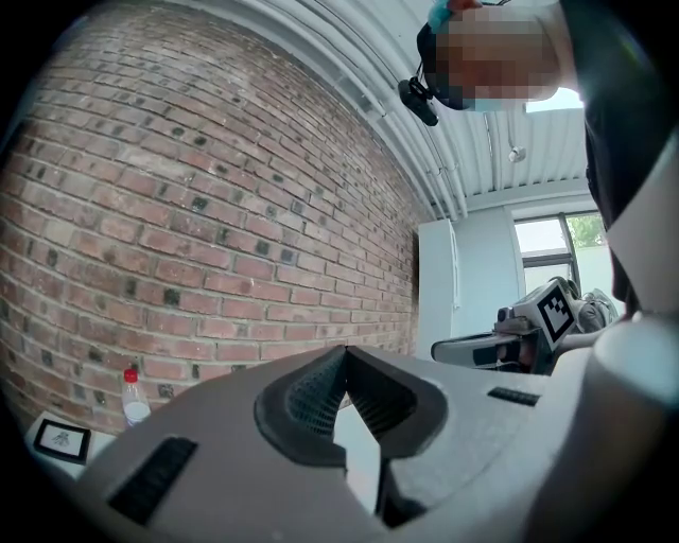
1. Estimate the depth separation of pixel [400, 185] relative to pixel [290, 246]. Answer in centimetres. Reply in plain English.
The range offset of pixel [400, 185] beyond pixel [290, 246] is 74.5 cm.
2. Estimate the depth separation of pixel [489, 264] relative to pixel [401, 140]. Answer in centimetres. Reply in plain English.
The range offset of pixel [489, 264] beyond pixel [401, 140] is 59.5 cm.
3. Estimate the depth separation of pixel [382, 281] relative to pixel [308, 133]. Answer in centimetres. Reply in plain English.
The range offset of pixel [382, 281] beyond pixel [308, 133] is 31.6 cm.
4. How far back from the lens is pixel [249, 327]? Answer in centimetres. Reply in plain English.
The estimated depth of pixel [249, 327] from the camera is 38.7 cm.
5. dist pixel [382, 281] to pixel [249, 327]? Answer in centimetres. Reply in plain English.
Straight-line distance, pixel [382, 281] to pixel [249, 327]: 69.4 cm.
